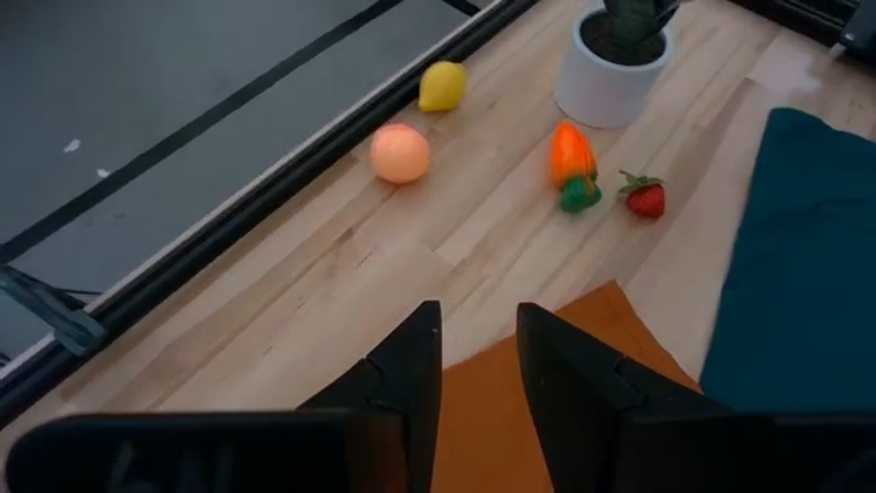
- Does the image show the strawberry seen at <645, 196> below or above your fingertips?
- In the image, the strawberry seen at <645, 196> is above the fingertips.
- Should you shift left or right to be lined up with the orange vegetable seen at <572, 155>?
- Pretty sure it's right.
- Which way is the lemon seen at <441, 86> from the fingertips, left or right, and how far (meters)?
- Looks like 0.01 m to the left.
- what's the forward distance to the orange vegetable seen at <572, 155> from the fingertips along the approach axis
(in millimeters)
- About 303 mm, forward only.
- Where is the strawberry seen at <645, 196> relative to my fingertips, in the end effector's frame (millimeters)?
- Move the gripper 169 mm to the right, 32 mm down and 286 mm forward.
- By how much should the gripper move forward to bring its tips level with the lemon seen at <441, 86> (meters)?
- About 0.36 m.
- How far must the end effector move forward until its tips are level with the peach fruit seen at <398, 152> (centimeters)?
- 29 cm forward.
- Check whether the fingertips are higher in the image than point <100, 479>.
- Yes.
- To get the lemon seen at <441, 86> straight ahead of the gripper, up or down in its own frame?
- For pointing at the lemon seen at <441, 86>, the required vertical shift in the end effector's frame is up.
